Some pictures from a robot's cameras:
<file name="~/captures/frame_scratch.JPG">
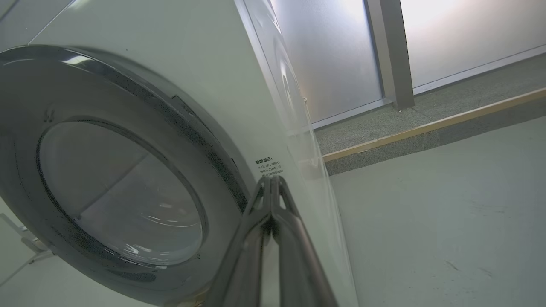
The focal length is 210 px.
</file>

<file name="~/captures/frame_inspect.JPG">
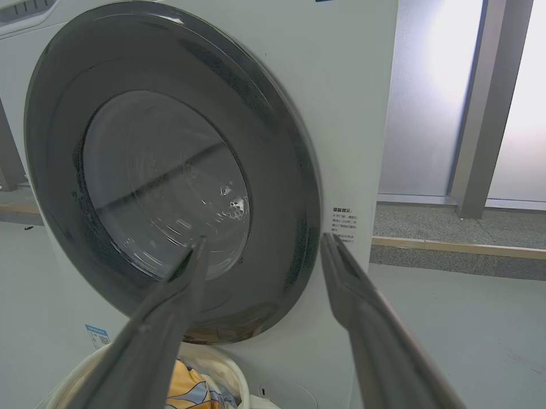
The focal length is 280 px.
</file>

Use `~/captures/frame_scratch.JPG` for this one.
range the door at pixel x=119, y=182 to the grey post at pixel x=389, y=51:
115.4 cm
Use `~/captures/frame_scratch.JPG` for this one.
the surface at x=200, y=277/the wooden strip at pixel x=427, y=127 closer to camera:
the surface at x=200, y=277
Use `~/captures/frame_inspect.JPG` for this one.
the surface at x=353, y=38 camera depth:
28.9 cm
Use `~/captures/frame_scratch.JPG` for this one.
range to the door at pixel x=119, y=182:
39.0 cm
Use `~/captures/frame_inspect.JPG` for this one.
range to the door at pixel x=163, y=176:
46.4 cm
